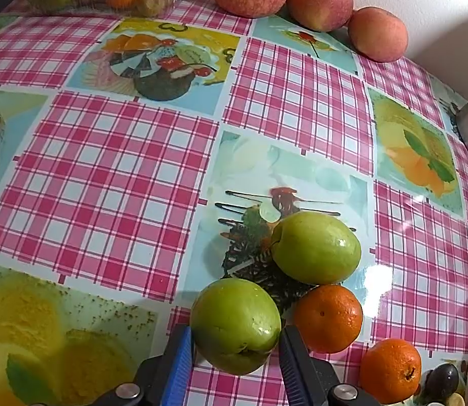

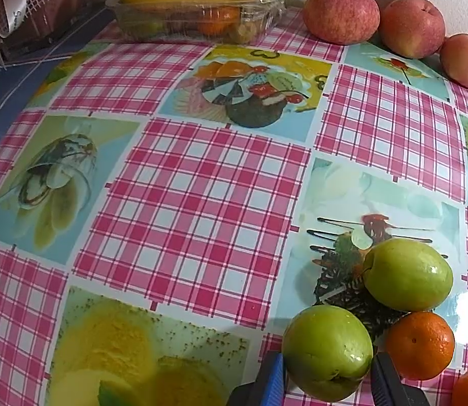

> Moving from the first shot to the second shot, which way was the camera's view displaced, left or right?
left
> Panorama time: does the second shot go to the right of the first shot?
no
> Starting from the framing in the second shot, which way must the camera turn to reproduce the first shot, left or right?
right
